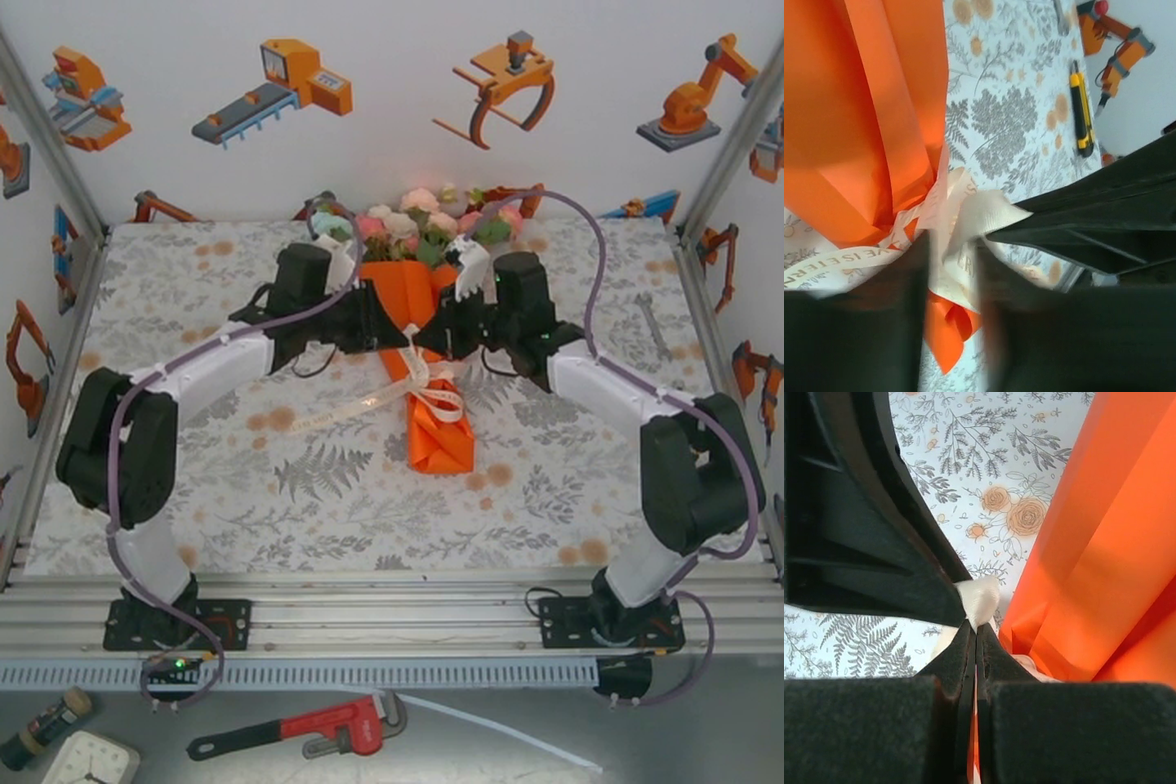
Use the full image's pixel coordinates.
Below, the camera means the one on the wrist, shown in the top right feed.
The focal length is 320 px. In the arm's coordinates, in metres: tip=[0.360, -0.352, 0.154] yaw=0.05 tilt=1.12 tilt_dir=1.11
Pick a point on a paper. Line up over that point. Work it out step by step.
Paper: at (796, 106)
Going straight down, the gripper lands at: (864, 228)
Gap right in the picture ≈ -0.051 m
Gap up in the picture ≈ 0.063 m
Picture right, in the arm's axes = (cos(yaw), sin(yaw)) = (cos(0.05), sin(0.05)) = (0.999, 0.050)
Picture up, in the arm's axes = (-sin(yaw), cos(yaw)) = (-0.050, 0.999)
Move = gap right × picture right + gap up × picture up = -0.051 × (0.999, 0.050) + 0.063 × (-0.050, 0.999) = (-0.054, 0.060) m
Goal = tip + move = (0.360, -0.352) + (-0.054, 0.060) = (0.306, -0.292) m
Distance to move = √((-0.054)² + 0.060²) = 0.081 m
Lined up to begin with (within 0.02 m)? 0.081 ≥ 0.02, so no
